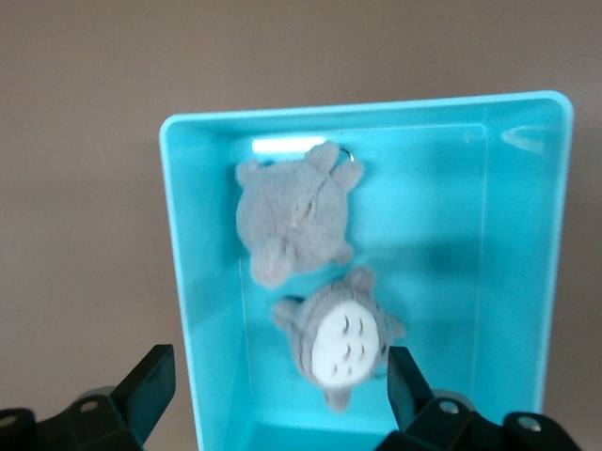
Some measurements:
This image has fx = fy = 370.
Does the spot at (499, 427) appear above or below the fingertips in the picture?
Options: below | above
below
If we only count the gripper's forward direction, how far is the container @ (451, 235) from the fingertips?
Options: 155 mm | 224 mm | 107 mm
155 mm
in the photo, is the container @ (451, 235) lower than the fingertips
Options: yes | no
no
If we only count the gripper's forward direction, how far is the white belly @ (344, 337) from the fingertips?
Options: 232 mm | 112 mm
112 mm
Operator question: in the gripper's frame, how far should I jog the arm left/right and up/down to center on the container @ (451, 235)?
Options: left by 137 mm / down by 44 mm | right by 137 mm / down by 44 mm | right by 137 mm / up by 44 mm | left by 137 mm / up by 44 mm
right by 137 mm / up by 44 mm
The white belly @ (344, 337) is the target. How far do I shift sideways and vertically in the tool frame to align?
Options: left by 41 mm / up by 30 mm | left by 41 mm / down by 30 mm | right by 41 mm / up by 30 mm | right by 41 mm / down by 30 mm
right by 41 mm / down by 30 mm
